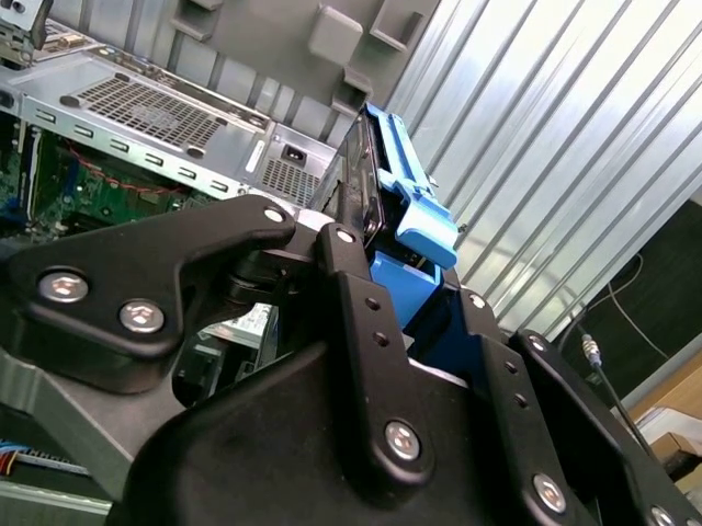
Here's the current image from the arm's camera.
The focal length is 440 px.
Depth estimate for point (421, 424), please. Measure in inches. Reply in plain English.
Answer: The estimated depth of point (421, 424) from the camera is 2.7in.
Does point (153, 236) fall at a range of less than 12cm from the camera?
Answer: Yep.
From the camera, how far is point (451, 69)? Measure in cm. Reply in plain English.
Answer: Point (451, 69) is at a depth of 42.1cm.
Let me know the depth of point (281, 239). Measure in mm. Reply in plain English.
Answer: Point (281, 239) lies at roughly 105mm from the camera.
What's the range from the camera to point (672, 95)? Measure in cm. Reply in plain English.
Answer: From where the picture was taken, point (672, 95) is about 44.3cm away.
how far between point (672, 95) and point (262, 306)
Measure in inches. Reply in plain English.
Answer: The straight-line distance between point (672, 95) and point (262, 306) is 18.3in.
